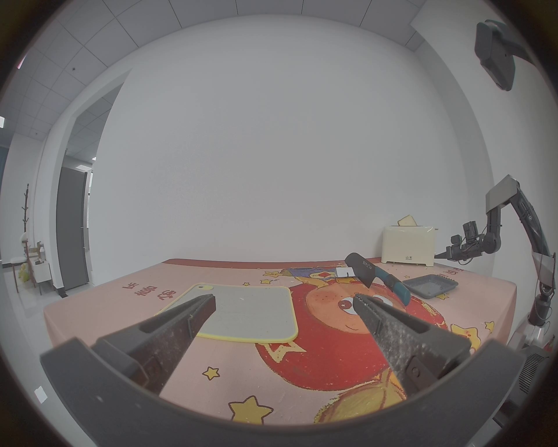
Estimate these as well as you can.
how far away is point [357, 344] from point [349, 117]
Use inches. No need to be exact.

Approximately 35 inches.

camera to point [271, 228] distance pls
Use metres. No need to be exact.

0.65 metres, roughly.

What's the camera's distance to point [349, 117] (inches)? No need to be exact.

Estimated at 25 inches.

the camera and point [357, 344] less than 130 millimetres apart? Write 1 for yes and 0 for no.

0

